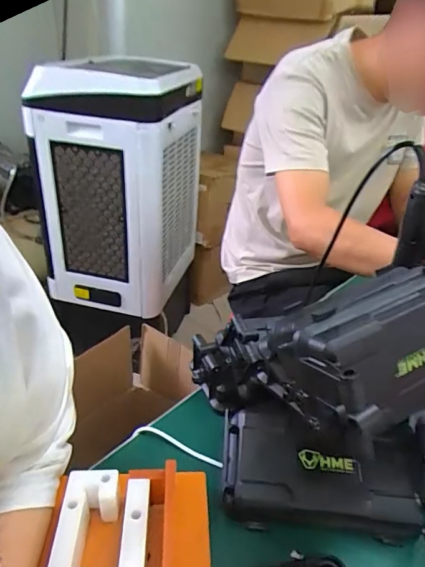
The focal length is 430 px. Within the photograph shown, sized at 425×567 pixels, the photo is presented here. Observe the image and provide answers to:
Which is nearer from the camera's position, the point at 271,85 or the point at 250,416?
the point at 250,416

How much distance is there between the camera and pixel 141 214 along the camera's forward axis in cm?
132.3

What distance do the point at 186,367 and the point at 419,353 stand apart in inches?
29.65

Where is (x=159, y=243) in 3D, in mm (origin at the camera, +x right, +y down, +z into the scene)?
(-171, -129, 1412)

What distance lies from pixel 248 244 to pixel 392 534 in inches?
28.21

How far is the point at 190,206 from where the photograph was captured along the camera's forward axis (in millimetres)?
1777

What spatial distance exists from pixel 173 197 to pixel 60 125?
0.556 metres

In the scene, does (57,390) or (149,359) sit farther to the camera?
(149,359)

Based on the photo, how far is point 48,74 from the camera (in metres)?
1.065

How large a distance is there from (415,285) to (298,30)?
1624 millimetres

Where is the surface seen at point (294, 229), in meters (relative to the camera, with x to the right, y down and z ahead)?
(0.134, -0.088, 0.709)

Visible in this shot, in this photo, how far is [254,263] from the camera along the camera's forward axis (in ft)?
3.255

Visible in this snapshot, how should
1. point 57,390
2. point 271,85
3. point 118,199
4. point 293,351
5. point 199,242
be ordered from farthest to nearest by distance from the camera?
point 199,242
point 118,199
point 271,85
point 293,351
point 57,390

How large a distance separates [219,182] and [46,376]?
1.571 meters

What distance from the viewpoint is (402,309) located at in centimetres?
31.7

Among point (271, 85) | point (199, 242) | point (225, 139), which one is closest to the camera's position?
point (271, 85)

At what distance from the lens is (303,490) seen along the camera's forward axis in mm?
373

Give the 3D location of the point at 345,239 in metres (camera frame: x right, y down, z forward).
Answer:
(0.204, -0.067, 0.665)

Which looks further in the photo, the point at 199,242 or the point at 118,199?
the point at 199,242

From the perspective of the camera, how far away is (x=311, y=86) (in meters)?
0.759

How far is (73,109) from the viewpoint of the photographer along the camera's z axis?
3.608ft

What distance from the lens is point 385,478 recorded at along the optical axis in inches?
14.85

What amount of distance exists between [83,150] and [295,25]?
41.40 inches
